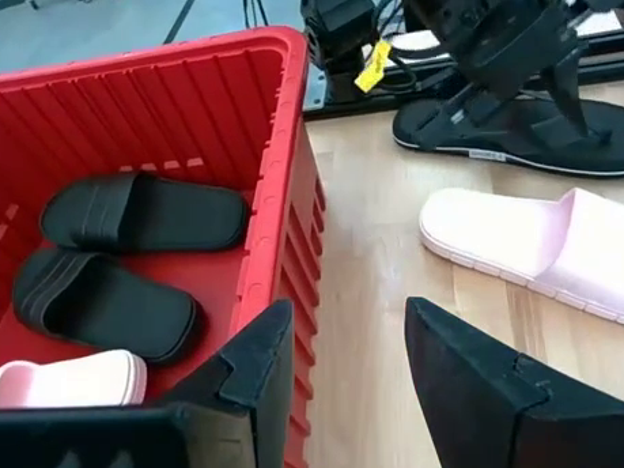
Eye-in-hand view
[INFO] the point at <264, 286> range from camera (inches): 9.8
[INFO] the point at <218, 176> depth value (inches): 21.8
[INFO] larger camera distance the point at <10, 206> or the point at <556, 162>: point at <10, 206>
